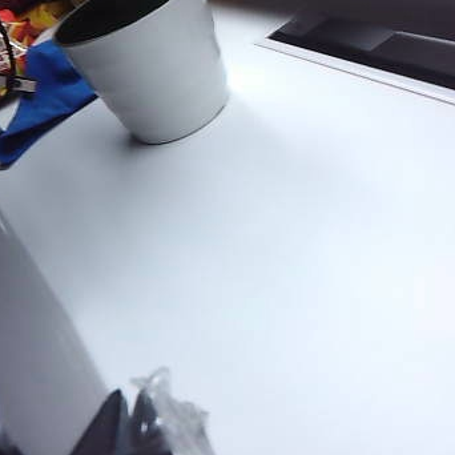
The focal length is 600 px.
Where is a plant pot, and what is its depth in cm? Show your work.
Position in the image: (143, 45)
Edge pixels: (94, 90), (213, 28)
Size in pixels = √((213 − 94)² + (90 − 28)²) = 134 px
Actual size ≈ 13.0 cm
Distance = focal length × actual size ÷ size in pixels = 600 × 13.0 ÷ 134 = 58.2 cm
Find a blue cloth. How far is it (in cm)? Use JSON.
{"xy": [63, 93], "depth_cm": 83.3}
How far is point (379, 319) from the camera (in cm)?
35.0
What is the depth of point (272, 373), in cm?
35.1
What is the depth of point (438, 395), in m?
0.301
